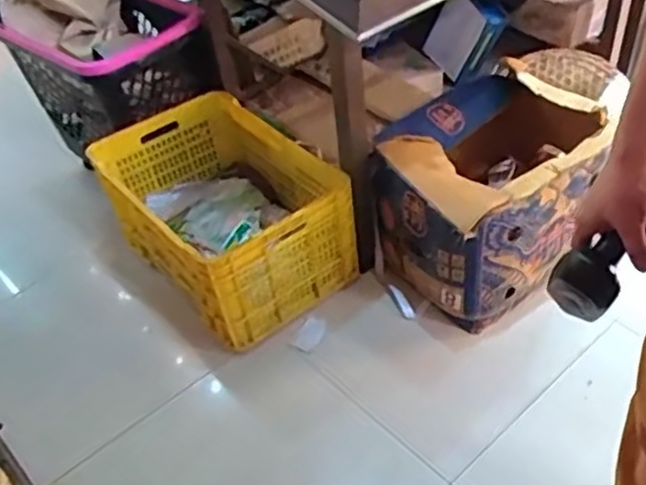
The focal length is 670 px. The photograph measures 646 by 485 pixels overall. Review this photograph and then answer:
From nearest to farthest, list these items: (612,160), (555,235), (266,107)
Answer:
(612,160) < (555,235) < (266,107)

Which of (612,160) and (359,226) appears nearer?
(612,160)

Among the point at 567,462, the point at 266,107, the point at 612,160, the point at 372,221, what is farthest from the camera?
the point at 266,107

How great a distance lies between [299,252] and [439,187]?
39.0 centimetres

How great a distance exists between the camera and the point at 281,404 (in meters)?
1.625

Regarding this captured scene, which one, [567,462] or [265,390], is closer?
[567,462]

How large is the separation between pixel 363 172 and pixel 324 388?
0.546 metres

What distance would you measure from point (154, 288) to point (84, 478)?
0.661m

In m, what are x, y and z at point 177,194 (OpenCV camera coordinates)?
(-0.428, -0.140, 2.060)

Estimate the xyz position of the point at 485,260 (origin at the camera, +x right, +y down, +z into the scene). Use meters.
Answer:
(0.374, 0.041, 1.512)

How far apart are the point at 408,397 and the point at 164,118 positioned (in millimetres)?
1080

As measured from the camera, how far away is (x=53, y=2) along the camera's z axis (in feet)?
6.572

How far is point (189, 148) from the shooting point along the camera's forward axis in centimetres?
211.9

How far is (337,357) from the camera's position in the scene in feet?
5.630

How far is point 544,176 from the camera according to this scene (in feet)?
4.914

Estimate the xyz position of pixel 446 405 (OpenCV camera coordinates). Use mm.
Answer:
(293, 387, 1550)

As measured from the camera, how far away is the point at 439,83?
2471mm

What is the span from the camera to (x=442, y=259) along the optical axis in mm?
1580

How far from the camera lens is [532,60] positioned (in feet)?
7.241

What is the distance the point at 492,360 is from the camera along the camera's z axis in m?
1.628

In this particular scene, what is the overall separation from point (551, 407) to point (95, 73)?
139.6 centimetres

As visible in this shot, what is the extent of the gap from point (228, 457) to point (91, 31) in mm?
1351

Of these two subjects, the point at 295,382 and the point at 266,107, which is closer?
the point at 295,382
